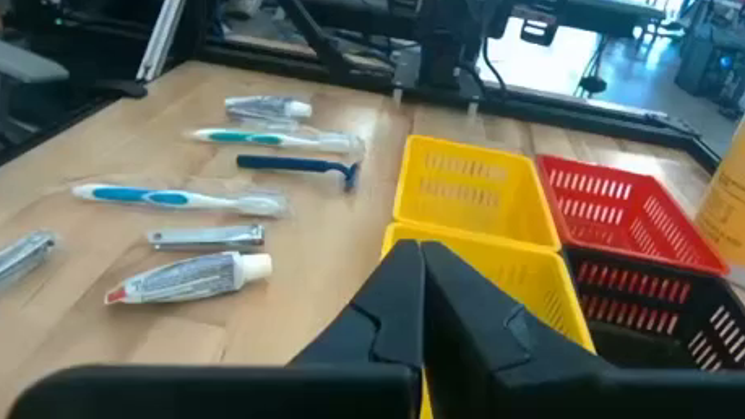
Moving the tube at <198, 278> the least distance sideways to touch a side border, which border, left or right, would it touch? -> Left.
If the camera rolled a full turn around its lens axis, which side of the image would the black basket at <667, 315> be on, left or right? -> Right.
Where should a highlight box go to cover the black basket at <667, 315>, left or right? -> Right.
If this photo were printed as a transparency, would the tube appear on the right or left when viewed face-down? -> Right.
